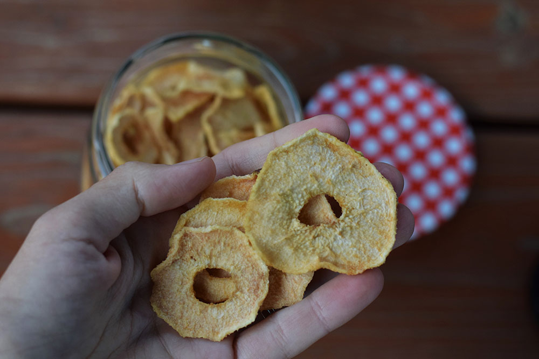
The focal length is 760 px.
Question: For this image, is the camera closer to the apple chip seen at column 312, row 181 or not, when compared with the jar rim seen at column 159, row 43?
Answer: yes

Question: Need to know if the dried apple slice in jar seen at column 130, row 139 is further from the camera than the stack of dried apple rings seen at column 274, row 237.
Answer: yes

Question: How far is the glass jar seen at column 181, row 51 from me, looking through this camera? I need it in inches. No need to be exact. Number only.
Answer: 13

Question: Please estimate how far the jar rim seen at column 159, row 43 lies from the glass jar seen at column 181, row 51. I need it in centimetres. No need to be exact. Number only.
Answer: 2

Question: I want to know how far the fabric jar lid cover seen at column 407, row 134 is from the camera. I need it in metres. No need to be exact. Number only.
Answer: 0.36

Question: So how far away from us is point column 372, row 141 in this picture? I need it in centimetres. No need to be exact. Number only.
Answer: 36

